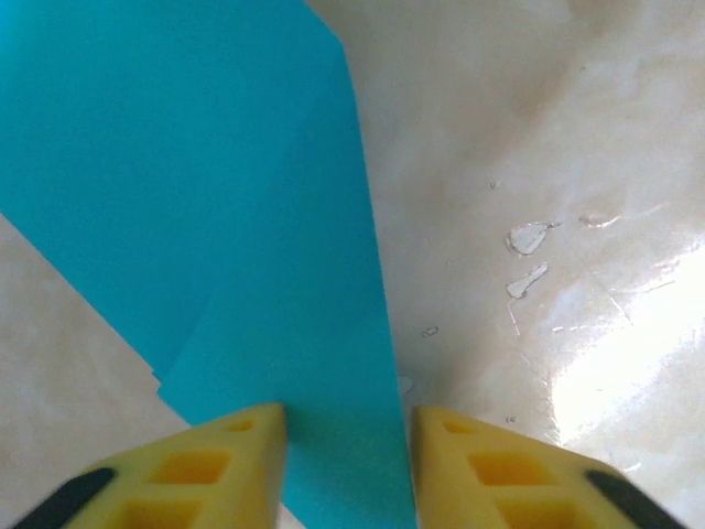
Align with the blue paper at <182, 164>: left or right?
The answer is left.

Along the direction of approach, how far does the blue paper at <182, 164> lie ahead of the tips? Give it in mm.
39mm or so.

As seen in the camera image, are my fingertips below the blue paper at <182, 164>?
Yes.

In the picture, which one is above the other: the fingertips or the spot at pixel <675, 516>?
In the picture, the fingertips are above the spot at pixel <675, 516>.

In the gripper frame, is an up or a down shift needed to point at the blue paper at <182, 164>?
You'd move up.

